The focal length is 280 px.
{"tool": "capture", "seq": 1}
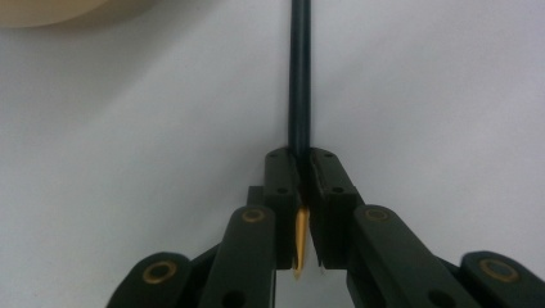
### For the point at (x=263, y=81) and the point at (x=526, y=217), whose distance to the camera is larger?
the point at (x=526, y=217)

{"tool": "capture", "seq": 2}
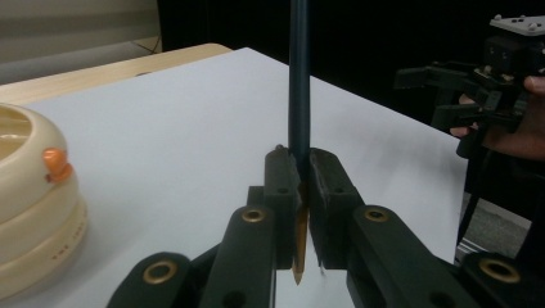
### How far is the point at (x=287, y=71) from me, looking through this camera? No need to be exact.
~58 centimeters

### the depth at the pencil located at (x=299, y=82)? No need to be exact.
~9 centimeters

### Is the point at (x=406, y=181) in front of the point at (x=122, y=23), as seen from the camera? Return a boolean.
true

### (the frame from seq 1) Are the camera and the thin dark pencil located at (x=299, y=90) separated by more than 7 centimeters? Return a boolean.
true

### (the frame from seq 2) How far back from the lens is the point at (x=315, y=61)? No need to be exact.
~114 centimeters

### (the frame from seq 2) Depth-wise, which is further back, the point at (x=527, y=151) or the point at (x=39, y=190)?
the point at (x=527, y=151)

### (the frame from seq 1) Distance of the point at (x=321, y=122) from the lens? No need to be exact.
~10 centimeters

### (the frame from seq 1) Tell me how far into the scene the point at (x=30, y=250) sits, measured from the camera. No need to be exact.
~10 centimeters

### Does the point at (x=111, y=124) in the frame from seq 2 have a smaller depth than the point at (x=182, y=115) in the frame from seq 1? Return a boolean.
false

